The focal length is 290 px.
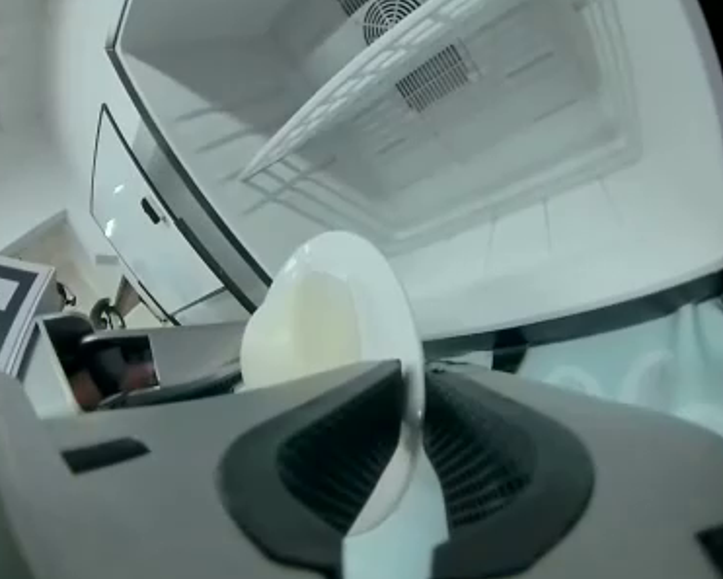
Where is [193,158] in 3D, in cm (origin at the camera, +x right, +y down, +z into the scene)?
(-17.2, -12.0, 26.1)

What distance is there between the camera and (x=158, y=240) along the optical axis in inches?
49.24

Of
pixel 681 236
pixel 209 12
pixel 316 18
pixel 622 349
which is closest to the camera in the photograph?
pixel 681 236

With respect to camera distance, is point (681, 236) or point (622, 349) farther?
point (622, 349)

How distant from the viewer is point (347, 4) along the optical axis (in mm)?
246

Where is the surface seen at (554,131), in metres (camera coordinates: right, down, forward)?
(0.213, -0.167, 0.248)

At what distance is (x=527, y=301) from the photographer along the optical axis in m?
0.208

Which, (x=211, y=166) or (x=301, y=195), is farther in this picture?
(x=301, y=195)

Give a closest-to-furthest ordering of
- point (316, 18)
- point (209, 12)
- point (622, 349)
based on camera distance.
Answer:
point (622, 349) < point (209, 12) < point (316, 18)

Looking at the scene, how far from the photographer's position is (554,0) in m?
0.151

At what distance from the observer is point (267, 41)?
31.7 cm

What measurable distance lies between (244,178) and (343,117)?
16.8 cm

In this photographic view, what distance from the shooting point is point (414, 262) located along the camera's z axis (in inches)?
14.74

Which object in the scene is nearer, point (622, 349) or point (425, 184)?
point (622, 349)

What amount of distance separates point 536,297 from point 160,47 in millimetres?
440

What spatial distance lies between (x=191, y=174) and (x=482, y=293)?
0.982 feet

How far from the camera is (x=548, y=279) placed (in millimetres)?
204

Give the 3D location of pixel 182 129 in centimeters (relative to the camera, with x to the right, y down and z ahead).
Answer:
(-18.8, -14.9, 25.2)

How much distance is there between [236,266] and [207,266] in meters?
0.117

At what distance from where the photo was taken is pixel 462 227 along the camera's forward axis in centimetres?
34.8

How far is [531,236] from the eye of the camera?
0.249m

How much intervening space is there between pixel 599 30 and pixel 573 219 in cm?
17.0

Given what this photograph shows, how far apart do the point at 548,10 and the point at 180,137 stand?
39.4 centimetres
